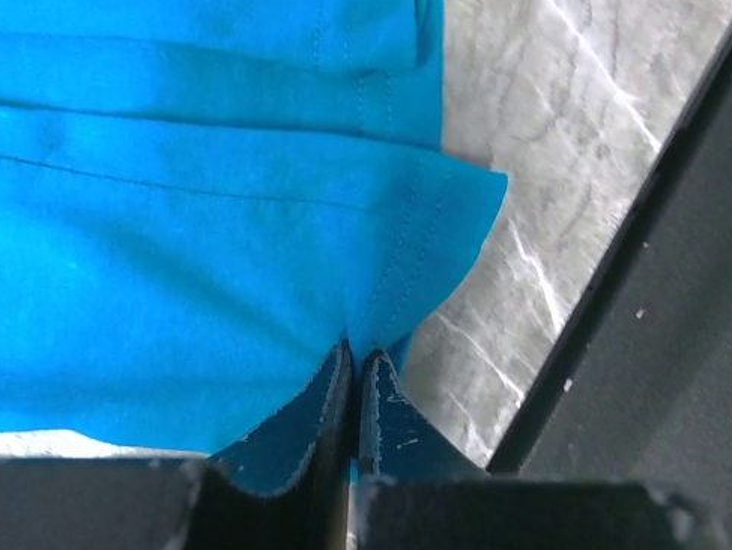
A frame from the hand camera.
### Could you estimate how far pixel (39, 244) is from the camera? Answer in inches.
5.6 in

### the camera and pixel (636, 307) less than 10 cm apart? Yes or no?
no

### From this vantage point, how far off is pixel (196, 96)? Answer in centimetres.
14.2 cm

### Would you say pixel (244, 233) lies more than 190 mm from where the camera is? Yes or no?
no

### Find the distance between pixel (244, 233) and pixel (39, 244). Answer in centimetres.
4.8 cm

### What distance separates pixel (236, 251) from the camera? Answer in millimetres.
147 mm

